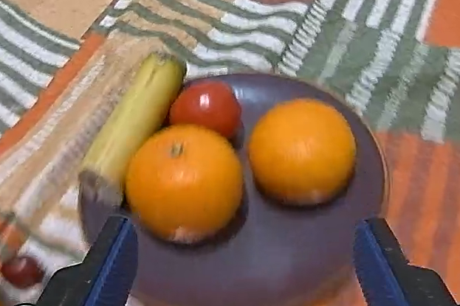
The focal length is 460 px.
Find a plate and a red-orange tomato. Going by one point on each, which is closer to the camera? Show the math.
Plate: pixel (278, 255), depth ~ 24.9 cm
Red-orange tomato: pixel (204, 102), depth ~ 29.1 cm
Depths: 24.9 < 29.1
Closer: plate
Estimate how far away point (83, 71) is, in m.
0.383
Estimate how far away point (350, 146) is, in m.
0.256
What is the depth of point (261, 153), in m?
0.260
